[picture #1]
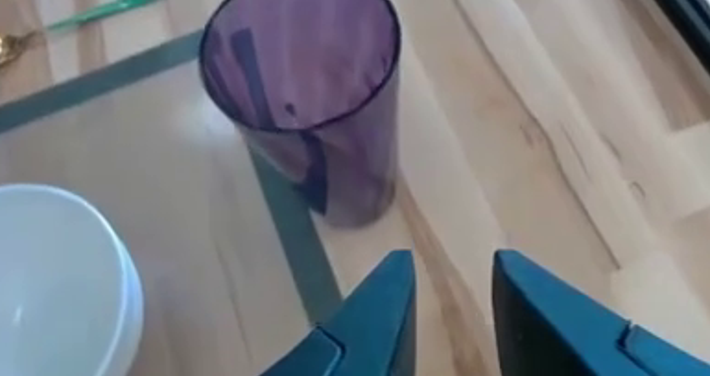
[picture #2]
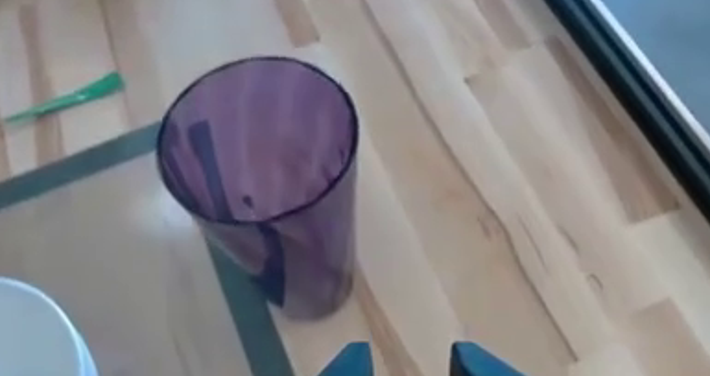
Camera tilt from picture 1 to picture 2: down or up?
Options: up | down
up
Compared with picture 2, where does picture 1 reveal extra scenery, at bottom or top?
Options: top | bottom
bottom
